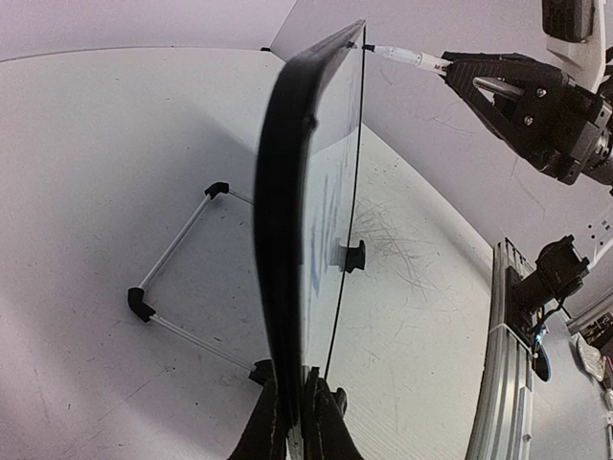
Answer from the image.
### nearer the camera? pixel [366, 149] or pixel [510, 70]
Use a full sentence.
In the depth comparison of pixel [366, 149] and pixel [510, 70], the closer one is pixel [510, 70].

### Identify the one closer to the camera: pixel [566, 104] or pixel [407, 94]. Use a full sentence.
Between pixel [566, 104] and pixel [407, 94], the lens is nearest to pixel [566, 104].

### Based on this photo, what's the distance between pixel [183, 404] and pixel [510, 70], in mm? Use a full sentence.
The distance separating pixel [183, 404] and pixel [510, 70] is roughly 297 mm.

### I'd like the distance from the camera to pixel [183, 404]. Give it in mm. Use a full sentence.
Measured from the camera, pixel [183, 404] is 176 mm away.

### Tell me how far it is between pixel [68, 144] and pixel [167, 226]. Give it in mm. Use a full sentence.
Taking depth into account, pixel [68, 144] and pixel [167, 226] are 138 mm apart.

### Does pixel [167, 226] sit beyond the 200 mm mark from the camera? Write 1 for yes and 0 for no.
1

